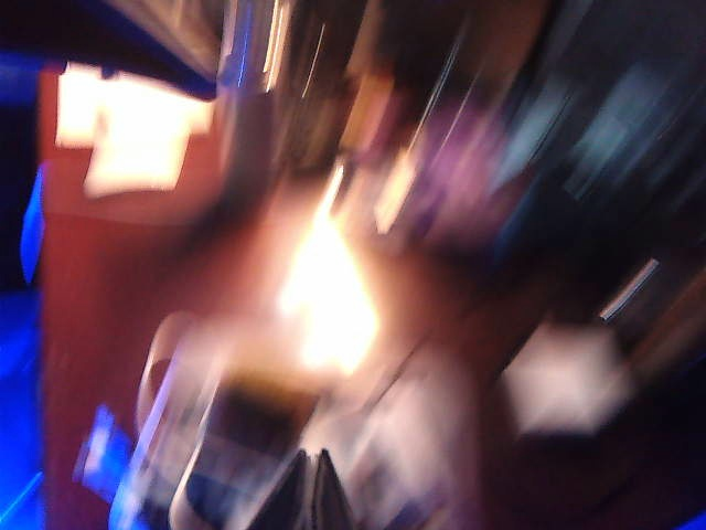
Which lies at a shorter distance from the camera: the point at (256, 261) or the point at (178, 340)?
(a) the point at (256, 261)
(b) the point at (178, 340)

b

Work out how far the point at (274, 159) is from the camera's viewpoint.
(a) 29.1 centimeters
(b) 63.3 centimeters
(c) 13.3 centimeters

b

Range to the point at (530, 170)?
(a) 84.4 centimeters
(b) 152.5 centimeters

a

